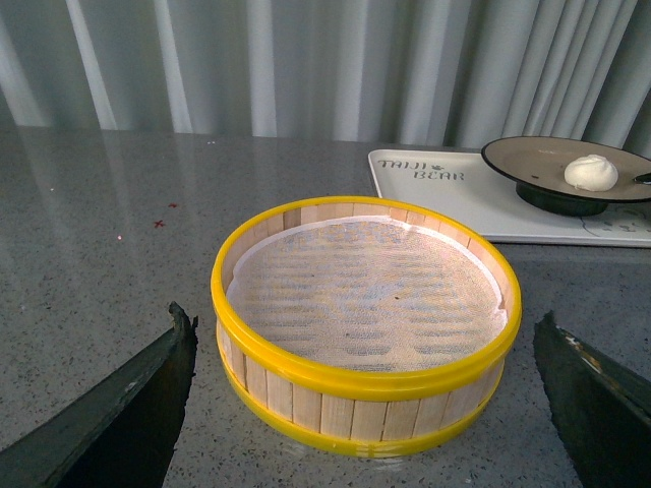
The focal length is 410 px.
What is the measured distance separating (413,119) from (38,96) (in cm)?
67.3

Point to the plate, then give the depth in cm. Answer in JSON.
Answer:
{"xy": [529, 158], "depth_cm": 59.2}

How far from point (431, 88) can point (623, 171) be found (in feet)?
1.034

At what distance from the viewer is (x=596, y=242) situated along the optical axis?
467mm

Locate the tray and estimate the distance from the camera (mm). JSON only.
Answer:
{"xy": [448, 192], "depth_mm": 576}

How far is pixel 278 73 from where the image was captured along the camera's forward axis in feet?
2.222

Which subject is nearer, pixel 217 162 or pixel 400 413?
pixel 400 413

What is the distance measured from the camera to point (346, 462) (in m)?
0.238

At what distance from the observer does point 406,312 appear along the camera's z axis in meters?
0.313

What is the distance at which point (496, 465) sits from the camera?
0.791ft

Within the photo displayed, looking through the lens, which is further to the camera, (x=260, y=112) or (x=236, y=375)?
(x=260, y=112)

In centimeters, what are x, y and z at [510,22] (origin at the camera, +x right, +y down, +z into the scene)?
(28.6, -35.1, 62.0)

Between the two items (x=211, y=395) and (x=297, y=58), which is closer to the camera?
(x=211, y=395)

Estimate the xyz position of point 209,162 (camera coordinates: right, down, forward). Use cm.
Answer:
(-18.0, -13.7, 63.0)

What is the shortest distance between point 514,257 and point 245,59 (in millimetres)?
532

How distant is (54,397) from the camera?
26.5 cm

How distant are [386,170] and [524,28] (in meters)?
0.303

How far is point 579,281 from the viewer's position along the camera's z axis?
0.408 m

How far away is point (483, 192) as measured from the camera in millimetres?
580
